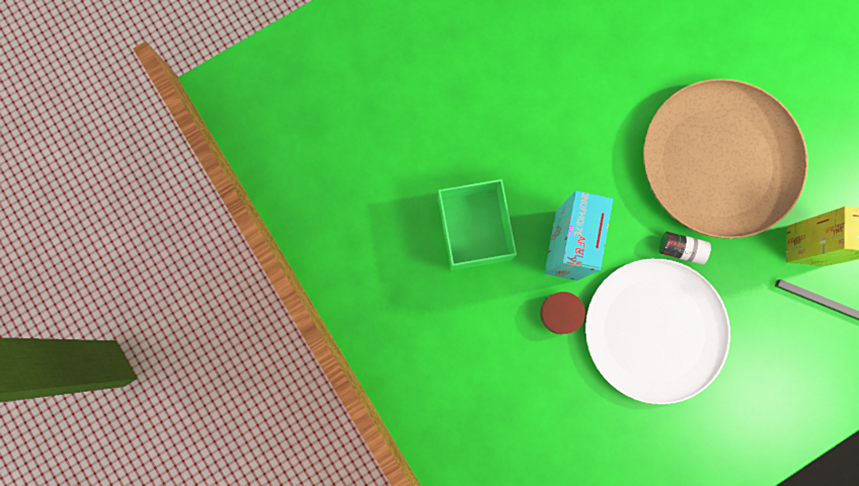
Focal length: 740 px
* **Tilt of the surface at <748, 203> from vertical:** 89 degrees
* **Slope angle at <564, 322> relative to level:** 0 degrees
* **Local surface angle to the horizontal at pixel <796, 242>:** 90 degrees
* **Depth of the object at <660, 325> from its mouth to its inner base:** 1.5 centimetres
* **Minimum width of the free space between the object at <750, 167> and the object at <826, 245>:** 1.7 centimetres
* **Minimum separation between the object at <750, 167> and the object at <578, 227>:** 9.1 centimetres
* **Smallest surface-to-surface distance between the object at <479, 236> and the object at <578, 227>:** 5.0 centimetres
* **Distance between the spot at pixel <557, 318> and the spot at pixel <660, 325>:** 15.1 centimetres
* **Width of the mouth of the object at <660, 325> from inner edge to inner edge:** 19.6 centimetres
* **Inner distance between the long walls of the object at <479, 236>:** 8.4 centimetres
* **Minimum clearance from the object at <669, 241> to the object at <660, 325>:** 0.6 centimetres
